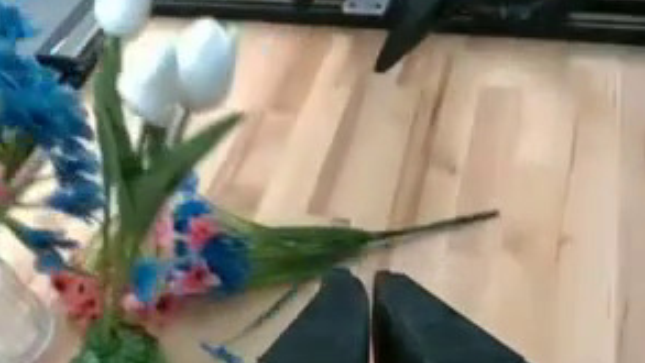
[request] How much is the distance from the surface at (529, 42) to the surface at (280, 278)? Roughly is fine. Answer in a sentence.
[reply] A string stretched from the surface at (529, 42) to the surface at (280, 278) would measure 386 millimetres.
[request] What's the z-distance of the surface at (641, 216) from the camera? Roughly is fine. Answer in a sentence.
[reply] The depth of the surface at (641, 216) is 602 millimetres.
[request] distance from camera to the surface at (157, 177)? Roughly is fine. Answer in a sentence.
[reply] Seen from the camera, the surface at (157, 177) lies at a depth of 376 millimetres.
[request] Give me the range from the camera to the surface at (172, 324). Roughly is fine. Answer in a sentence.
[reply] Measured from the camera, the surface at (172, 324) is 585 millimetres away.
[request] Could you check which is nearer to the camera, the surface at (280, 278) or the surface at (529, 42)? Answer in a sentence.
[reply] Comparing how far the surface at (280, 278) and the surface at (529, 42) are from the camera, the nearer is the surface at (280, 278).
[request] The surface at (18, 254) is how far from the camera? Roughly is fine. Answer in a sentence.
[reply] The range from the camera to the surface at (18, 254) is 658 millimetres.
